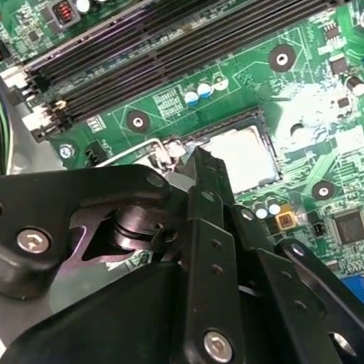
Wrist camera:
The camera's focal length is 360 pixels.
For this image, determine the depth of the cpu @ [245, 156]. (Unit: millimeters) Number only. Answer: 184
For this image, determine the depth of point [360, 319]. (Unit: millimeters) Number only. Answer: 96
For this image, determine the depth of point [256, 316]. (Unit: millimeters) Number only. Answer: 84
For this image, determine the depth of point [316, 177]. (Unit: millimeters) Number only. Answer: 193
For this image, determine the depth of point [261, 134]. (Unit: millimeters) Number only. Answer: 179
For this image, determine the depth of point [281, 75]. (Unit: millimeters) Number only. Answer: 170
